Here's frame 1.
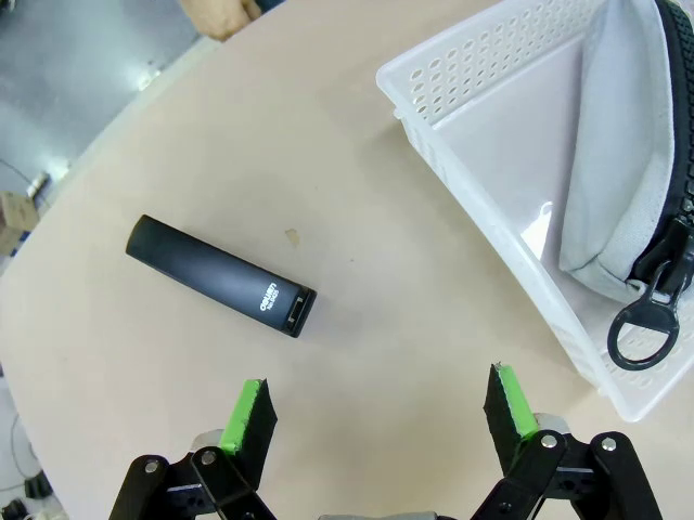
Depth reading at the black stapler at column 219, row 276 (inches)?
Around 8.6 inches
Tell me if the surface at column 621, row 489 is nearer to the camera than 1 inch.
No
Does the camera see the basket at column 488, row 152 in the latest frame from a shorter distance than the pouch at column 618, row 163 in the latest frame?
No
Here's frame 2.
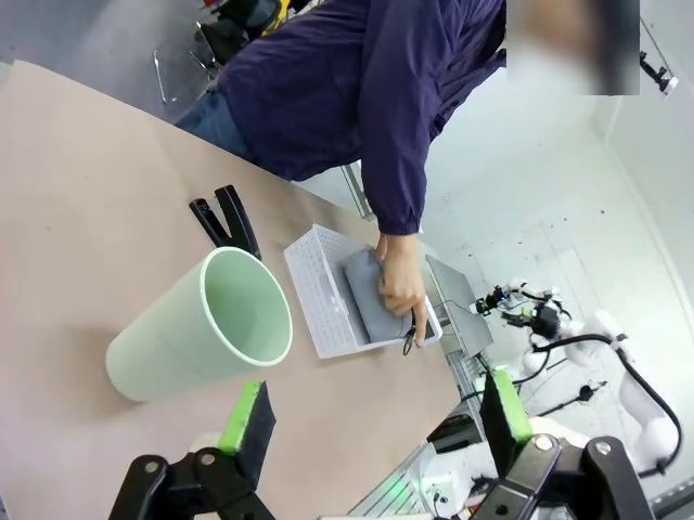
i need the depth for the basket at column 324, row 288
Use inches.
Around 23.8 inches
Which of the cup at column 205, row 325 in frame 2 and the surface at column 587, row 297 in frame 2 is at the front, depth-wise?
The cup at column 205, row 325 in frame 2
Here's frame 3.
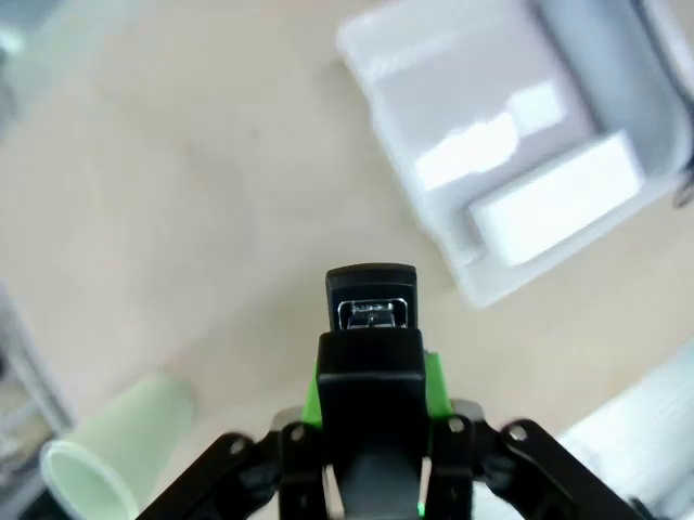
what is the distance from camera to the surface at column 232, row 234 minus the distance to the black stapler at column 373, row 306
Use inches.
Around 8.1 inches
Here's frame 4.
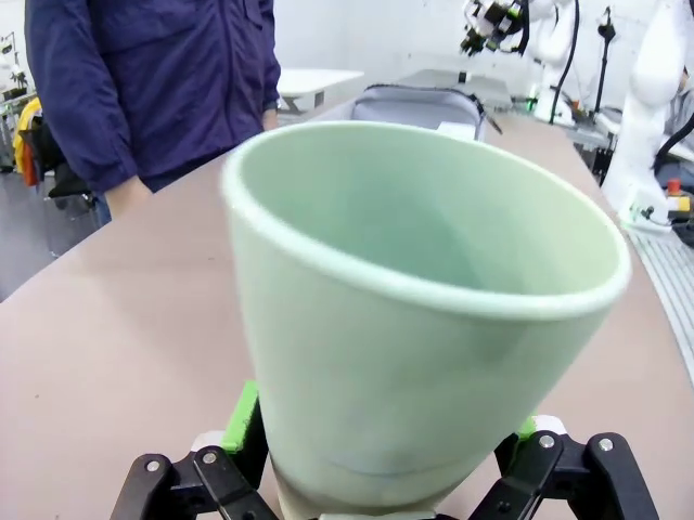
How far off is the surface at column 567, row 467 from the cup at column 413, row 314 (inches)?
Around 2.9 inches
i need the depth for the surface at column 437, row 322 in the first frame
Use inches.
Around 9.5 inches
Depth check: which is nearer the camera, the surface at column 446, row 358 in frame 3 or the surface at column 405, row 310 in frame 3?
The surface at column 405, row 310 in frame 3
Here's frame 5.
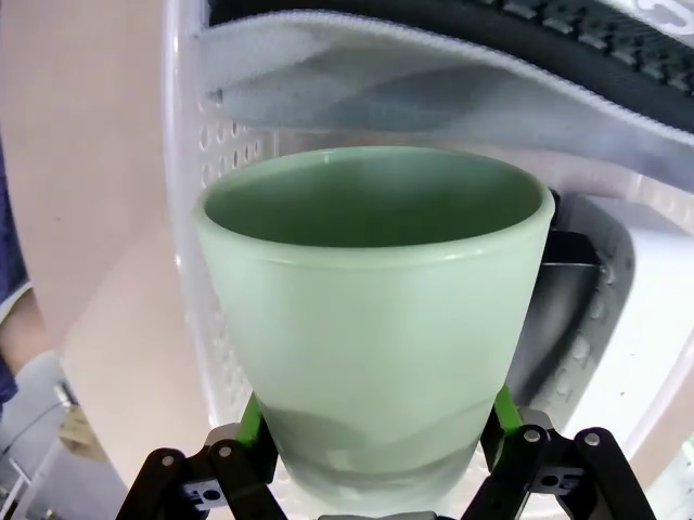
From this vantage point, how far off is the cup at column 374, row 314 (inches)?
Around 2.6 inches
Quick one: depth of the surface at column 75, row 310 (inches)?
Around 9.1 inches
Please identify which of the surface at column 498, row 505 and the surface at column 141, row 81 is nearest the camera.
The surface at column 498, row 505
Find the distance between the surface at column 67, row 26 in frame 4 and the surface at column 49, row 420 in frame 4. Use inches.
Around 17.8 inches
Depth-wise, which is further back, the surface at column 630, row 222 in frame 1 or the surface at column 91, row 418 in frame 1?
The surface at column 91, row 418 in frame 1
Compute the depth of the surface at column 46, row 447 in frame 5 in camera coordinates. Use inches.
Around 66.9 inches
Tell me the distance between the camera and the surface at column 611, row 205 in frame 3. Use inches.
Around 10.2 inches
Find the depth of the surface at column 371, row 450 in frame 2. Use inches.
Around 24.0 inches
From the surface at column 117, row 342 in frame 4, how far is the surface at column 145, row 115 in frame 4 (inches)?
Around 15.4 inches
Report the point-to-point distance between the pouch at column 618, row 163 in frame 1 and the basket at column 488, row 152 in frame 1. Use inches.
Around 3.5 inches
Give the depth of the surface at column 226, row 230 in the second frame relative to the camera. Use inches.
Around 21.2 inches
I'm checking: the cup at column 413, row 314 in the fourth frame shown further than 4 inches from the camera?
No
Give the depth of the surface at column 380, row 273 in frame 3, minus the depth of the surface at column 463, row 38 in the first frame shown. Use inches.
-2.1 inches
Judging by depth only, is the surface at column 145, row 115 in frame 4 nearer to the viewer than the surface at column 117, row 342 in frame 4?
No
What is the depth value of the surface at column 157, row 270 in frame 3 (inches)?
Around 13.8 inches
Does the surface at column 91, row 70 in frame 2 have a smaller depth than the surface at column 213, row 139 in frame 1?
No
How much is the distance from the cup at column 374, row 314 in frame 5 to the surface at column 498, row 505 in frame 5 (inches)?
Around 2.1 inches
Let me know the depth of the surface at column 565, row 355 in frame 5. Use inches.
Around 6.0 inches
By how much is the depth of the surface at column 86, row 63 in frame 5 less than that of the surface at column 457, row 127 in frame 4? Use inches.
13.9 inches
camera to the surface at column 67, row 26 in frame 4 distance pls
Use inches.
Around 13.1 inches
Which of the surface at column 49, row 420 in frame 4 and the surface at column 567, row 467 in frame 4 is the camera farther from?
The surface at column 49, row 420 in frame 4
